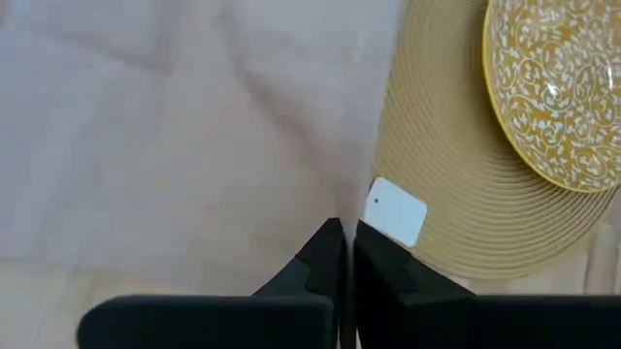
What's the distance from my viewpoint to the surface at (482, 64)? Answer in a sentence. The surface at (482, 64) sits about 27.2 cm away.
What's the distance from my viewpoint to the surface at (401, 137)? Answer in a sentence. The surface at (401, 137) sits about 24.3 cm away.
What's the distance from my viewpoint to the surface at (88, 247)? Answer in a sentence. The surface at (88, 247) sits about 16.9 cm away.
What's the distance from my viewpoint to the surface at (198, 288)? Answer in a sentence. The surface at (198, 288) sits about 19.3 cm away.
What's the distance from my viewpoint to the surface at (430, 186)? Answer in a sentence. The surface at (430, 186) sits about 24.9 cm away.
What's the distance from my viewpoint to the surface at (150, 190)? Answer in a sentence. The surface at (150, 190) sits about 17.8 cm away.
